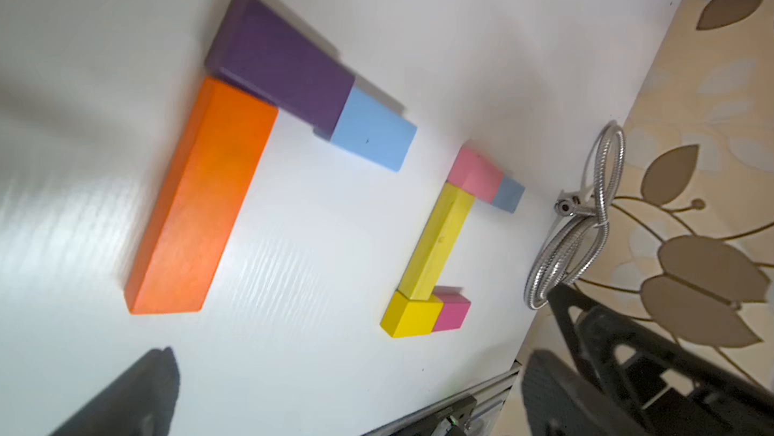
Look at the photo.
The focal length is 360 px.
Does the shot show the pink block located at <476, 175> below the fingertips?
no
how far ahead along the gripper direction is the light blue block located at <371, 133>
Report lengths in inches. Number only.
4.4
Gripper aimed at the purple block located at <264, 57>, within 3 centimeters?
no
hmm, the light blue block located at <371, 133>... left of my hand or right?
right
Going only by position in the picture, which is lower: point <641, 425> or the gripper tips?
point <641, 425>
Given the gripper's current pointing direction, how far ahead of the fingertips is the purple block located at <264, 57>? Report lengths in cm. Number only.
7.6
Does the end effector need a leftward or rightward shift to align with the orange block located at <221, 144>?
left
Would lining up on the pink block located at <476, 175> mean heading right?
yes
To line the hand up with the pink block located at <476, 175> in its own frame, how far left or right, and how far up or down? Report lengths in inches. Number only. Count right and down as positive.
(3.8, 1.7)
